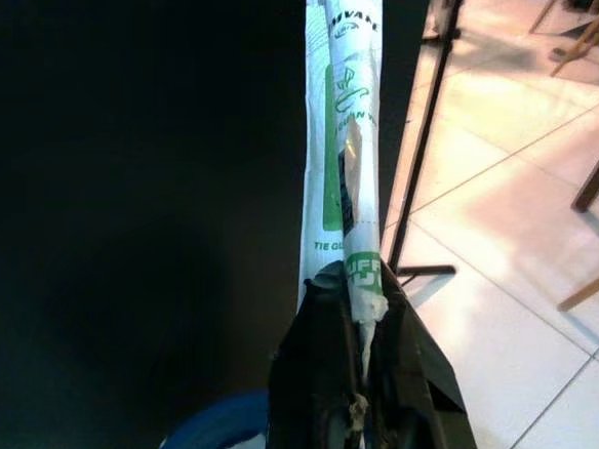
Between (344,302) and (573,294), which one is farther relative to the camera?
(573,294)

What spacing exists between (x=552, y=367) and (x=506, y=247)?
0.320 m

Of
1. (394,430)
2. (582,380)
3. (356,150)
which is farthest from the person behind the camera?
(582,380)

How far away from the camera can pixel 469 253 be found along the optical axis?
3.416 ft

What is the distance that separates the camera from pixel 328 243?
0.104 meters

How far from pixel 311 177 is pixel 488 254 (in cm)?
103.5

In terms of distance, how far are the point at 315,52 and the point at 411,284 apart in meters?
0.912

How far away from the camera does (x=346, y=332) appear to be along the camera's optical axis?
0.068m

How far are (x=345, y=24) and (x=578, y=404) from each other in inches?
37.14

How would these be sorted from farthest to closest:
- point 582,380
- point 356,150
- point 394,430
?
point 582,380 > point 356,150 > point 394,430

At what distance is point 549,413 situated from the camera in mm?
768

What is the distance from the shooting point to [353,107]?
92mm

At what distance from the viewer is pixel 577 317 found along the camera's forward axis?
913 mm

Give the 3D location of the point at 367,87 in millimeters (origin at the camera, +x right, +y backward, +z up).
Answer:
(15, -95, 31)

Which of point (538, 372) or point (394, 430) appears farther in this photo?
point (538, 372)

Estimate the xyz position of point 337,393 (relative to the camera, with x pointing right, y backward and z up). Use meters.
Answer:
(0.006, -0.062, -0.025)

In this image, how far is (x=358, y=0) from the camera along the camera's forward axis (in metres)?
0.101

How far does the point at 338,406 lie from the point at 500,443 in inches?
32.90

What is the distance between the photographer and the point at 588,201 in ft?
3.694

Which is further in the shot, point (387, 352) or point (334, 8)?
point (334, 8)

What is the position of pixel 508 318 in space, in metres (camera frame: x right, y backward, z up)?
(0.461, -0.912, -0.208)

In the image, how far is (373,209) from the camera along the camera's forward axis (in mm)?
82
